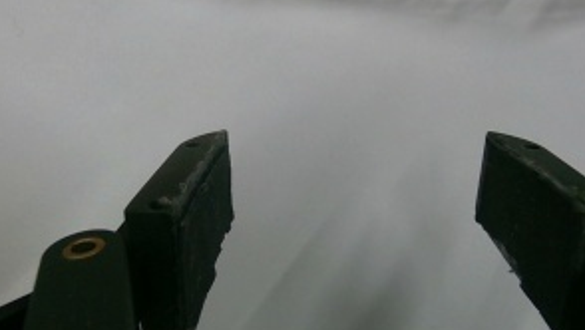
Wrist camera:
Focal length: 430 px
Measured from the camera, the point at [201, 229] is 7.7cm away.
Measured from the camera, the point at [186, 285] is 7.1cm away.
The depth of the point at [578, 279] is 6.8cm.
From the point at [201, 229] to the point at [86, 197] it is 9.5cm.
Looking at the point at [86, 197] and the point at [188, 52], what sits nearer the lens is the point at [86, 197].
